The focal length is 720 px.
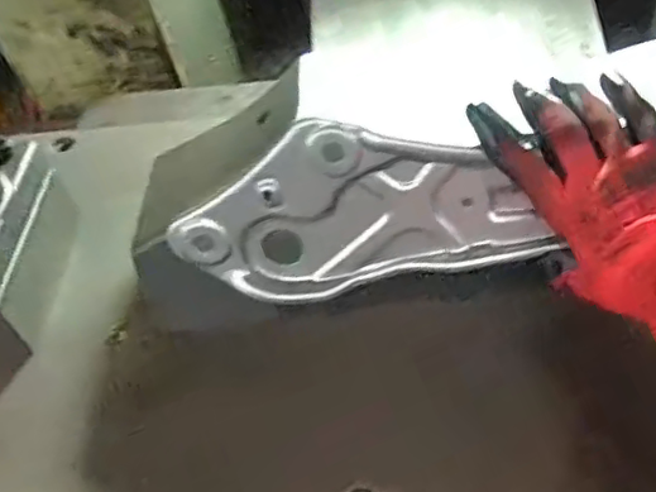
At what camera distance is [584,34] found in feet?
3.543

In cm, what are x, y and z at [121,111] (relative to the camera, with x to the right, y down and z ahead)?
(-20.7, -14.1, 83.7)

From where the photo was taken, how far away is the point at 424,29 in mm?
1157

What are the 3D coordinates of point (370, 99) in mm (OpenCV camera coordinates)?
(75, -241, 1205)

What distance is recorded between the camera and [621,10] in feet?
3.536

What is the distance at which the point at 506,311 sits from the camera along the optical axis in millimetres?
499

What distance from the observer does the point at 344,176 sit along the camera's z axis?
42.9 centimetres

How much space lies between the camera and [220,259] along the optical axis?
0.465 m

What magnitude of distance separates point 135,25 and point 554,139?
604 mm

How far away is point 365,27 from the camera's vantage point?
3.862ft

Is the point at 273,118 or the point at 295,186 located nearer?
the point at 295,186

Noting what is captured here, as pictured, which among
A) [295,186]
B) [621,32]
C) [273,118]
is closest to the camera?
[295,186]

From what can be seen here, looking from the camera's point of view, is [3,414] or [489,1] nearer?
[3,414]

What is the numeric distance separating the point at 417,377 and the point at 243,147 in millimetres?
198

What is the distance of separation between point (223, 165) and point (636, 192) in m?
0.267

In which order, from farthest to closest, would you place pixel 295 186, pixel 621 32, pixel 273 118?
pixel 621 32
pixel 273 118
pixel 295 186

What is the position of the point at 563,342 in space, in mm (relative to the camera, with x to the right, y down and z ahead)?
(165, 68, 485)

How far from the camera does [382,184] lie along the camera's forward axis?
43.7 cm

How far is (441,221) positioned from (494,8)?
0.781 metres

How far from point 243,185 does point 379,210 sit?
8.0 centimetres

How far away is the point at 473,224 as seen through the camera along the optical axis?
44.5cm

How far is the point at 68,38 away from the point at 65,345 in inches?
18.72
